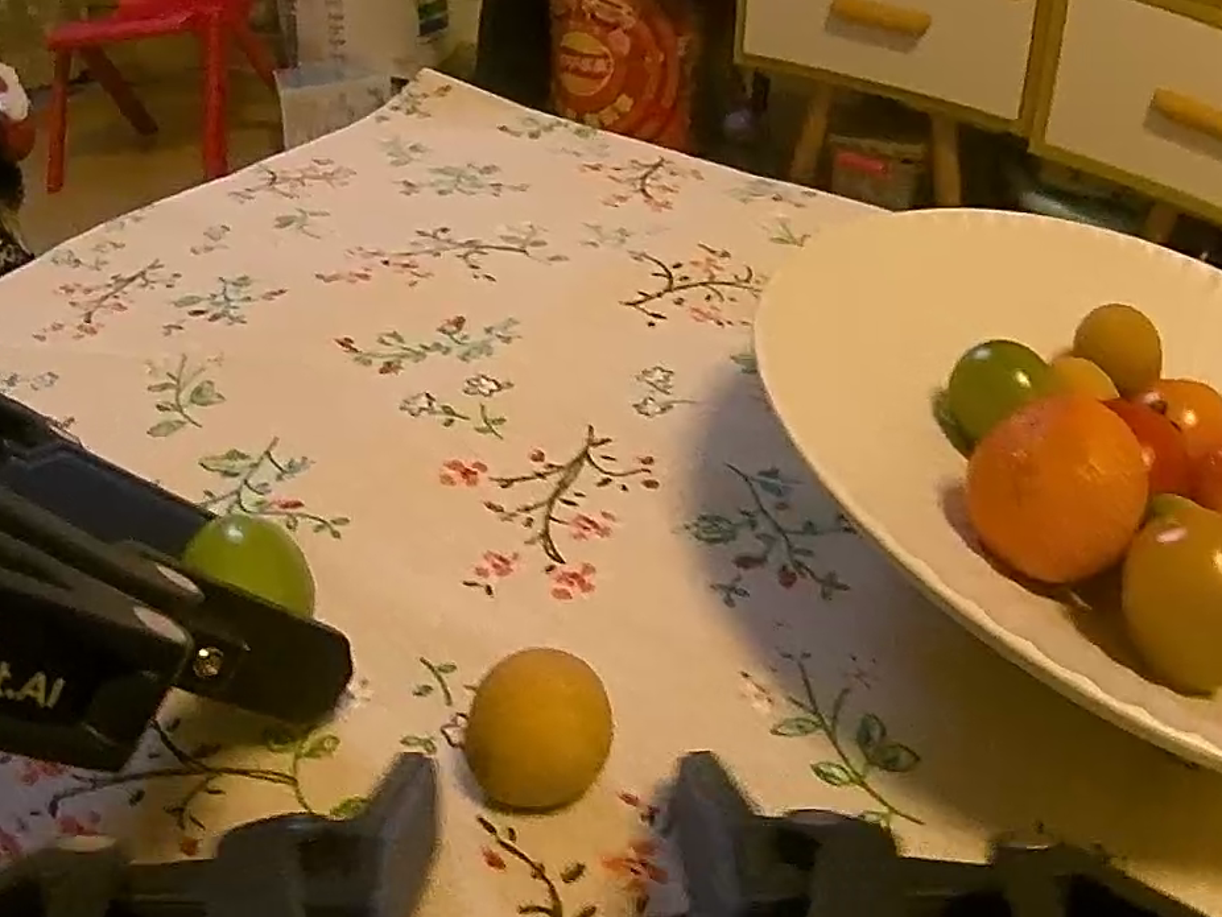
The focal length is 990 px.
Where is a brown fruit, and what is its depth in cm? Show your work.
Position in the image: (539, 728)
Opposite edges: (538, 648), (538, 814)
Apparent size = 814 − 648 = 166 px
Actual size ≈ 2.8 cm
Depth = focal length × actual size / apparent size = 990 × 2.8 / 166 = 16.7 cm
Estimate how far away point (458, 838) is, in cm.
16.0
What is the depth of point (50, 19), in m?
1.737
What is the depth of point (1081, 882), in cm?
7.8
